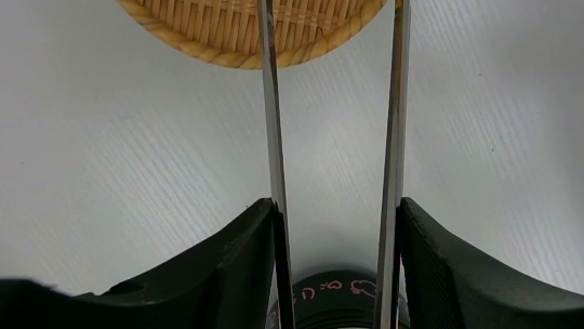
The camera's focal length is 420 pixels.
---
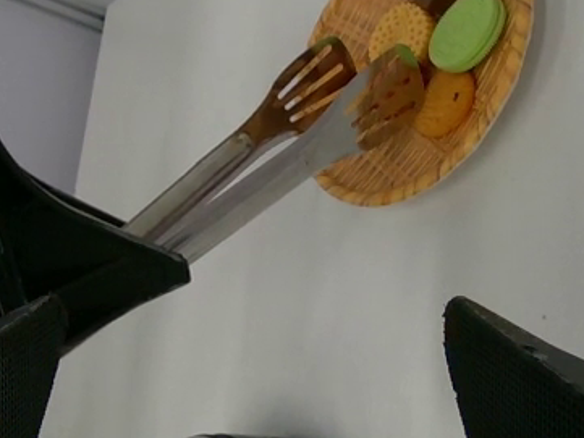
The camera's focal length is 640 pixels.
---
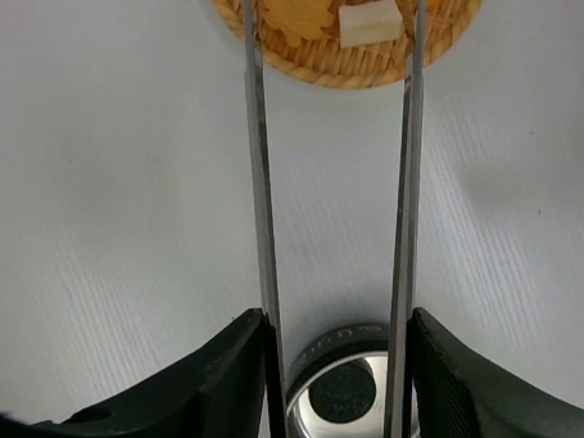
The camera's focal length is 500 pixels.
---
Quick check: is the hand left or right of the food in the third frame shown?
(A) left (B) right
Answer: B
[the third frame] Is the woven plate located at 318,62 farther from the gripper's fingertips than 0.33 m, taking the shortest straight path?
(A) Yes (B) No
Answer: B
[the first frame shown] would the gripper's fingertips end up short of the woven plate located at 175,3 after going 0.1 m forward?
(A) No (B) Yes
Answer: B
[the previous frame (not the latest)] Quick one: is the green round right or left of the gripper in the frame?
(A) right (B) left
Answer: A
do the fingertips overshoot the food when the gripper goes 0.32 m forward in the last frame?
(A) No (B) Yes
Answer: B
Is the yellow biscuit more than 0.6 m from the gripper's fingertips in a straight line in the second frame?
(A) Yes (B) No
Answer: B
